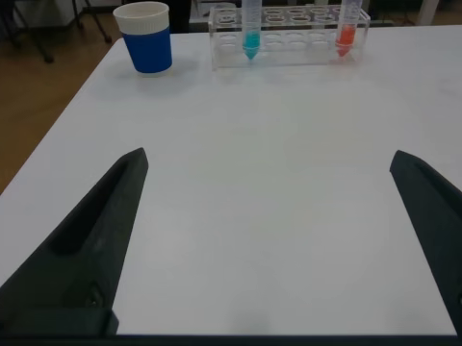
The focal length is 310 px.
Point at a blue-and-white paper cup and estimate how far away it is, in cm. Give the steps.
Pixel: (141, 17)
Opposite edges: (124, 39), (170, 36)
Span in pixels = sqrt((170 - 124)**2 + (39 - 36)**2) = 46 px
True span ~ 6.5 cm
Depth = focal length * true span / span in pixels = 310 * 6.5 / 46 = 43.8 cm
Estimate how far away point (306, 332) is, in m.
0.211
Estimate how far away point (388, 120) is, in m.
0.386
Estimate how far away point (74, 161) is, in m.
0.341
